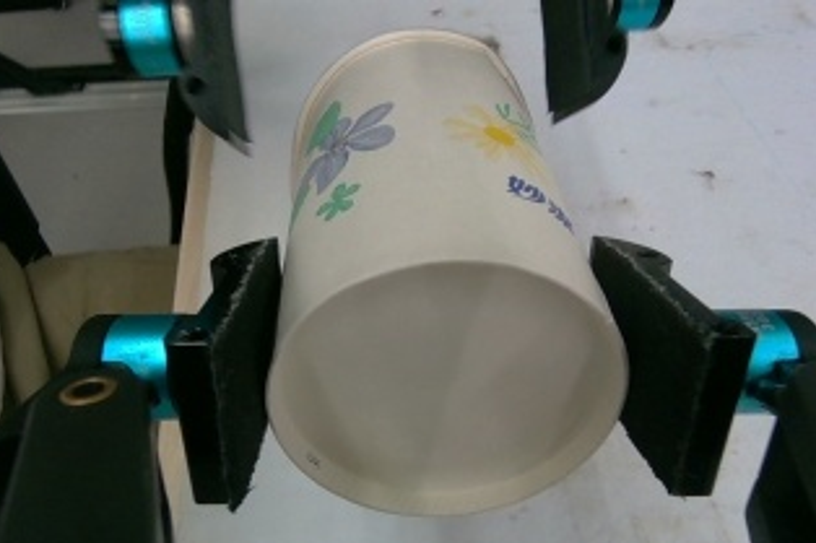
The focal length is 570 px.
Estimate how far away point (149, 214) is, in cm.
109.2
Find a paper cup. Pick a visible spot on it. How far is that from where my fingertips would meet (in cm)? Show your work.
Where the fingertips would meet: at (434, 344), depth: about 11.2 cm
Paper cup: at (448, 380), depth: about 8.0 cm
Forward = object depth - fingertip depth = 8.0 - 11.2 = -3.2 cm
Right of the fingertips: about -0.1 cm
Down from the fingertips: about 0.3 cm
Straight-line distance = sqrt(forward^2 + right^2 + down^2) = sqrt((-3.2)^2 + (-0.1)^2 + 0.3^2) = 3.2 cm
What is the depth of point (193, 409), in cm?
7.3
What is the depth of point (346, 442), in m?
0.09
